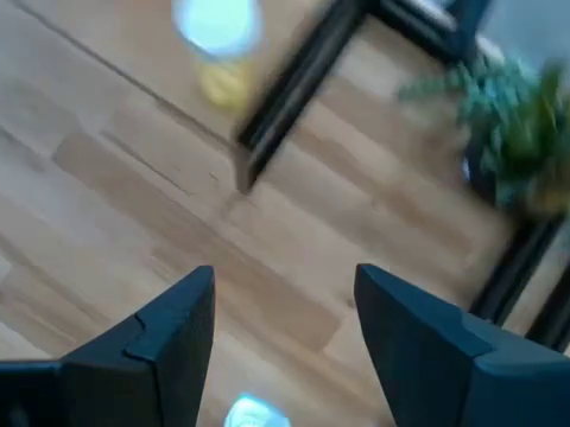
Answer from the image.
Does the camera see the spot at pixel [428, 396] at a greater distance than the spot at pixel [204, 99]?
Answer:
No
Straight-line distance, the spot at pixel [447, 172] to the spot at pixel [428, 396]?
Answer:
My estimate is 326 mm.
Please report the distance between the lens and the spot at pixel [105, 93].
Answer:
Estimated at 323 mm.
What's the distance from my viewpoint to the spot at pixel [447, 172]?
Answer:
Maybe 368 mm.
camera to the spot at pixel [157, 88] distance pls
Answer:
330 mm, roughly.
